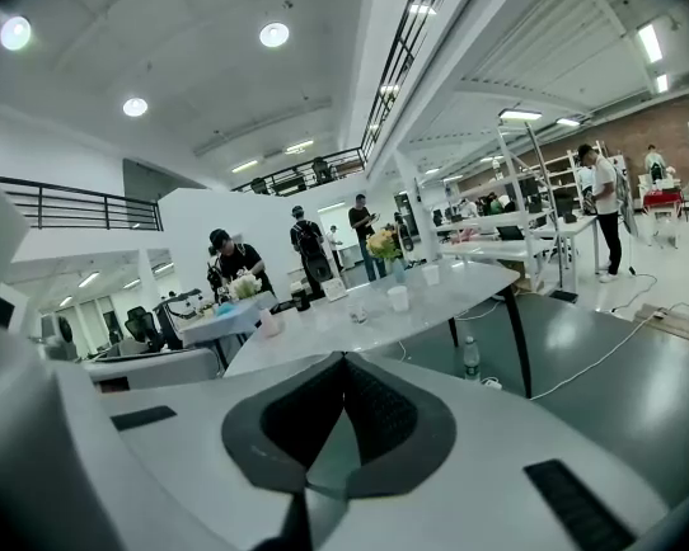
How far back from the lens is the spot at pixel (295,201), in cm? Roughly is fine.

407 centimetres

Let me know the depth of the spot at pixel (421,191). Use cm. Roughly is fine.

311 centimetres

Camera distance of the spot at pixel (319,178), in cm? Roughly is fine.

545 centimetres

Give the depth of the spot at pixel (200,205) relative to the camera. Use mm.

3643 millimetres

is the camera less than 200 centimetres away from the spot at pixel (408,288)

yep

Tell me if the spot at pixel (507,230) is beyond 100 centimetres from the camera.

yep

